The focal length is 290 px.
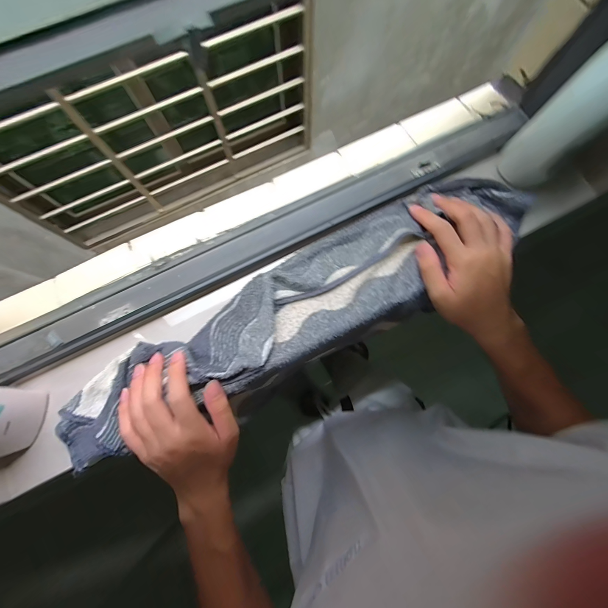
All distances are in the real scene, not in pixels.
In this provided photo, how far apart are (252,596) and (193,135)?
1.523 meters

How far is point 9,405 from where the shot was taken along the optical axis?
272 millimetres

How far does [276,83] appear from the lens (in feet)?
3.880

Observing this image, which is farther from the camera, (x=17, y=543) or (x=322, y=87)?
(x=322, y=87)

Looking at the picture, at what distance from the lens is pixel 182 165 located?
1379 mm

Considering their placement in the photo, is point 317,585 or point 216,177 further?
point 216,177

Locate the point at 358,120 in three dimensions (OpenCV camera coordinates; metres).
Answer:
(0.275, -0.925, 1.471)

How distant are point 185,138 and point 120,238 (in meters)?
0.589

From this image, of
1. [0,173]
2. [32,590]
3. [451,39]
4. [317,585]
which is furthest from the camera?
[451,39]

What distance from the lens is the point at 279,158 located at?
5.010ft

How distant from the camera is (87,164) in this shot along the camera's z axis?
1.185m

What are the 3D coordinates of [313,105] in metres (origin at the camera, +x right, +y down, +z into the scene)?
(0.044, -0.873, 1.283)

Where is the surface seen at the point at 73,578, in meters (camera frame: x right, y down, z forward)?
(-0.620, 0.736, 0.783)

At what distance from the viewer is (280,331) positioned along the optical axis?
32.4 centimetres

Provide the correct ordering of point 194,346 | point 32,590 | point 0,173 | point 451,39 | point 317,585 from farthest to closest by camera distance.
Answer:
point 451,39
point 0,173
point 32,590
point 194,346
point 317,585

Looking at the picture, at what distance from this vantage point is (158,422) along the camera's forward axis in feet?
0.916

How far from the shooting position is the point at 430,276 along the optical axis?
0.327m

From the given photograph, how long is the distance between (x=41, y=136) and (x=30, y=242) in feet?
1.417

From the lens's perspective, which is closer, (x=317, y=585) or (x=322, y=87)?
(x=317, y=585)

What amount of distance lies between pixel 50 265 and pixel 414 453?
170.4 cm

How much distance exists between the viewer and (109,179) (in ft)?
4.157

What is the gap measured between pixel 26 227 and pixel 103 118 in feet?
1.734

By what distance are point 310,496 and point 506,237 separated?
45.3 cm
